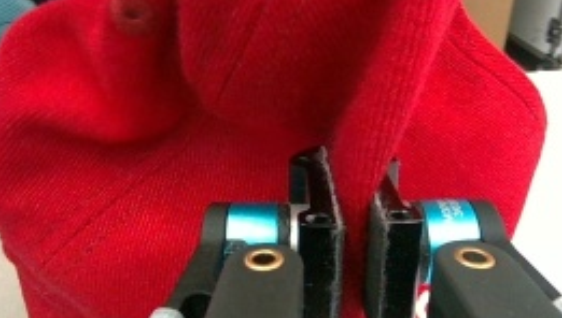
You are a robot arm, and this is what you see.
How far is the spot at pixel x=130, y=104 located from the cloth seen at x=265, y=39 (inches)? No need to be exact.
Answer:
2 inches
Give me the direct distance from the spot at pixel x=192, y=288 to the spot at pixel x=492, y=263. In inches, please. No need to be exact.
Answer:
2 inches
Report the depth value at the cloth seen at x=265, y=39. In inches, please. No need to be exact.
Answer:
4 inches
Tell me the distance from the viewpoint to the spot at pixel x=130, y=104. In inches, please. No need to be exact.
Answer:
5 inches
Looking at this photo, what's the depth of the spot at pixel x=453, y=140 (inches)? No need to be exact.
Answer:
4 inches
What's the camera's distance to the spot at pixel x=298, y=151 (inches)? No need to be exact.
Answer:
5 inches
Estimate the distance that separates the spot at pixel x=248, y=125 and the spot at pixel x=453, y=140. In inches, please. No need to be exact.
Answer:
2 inches
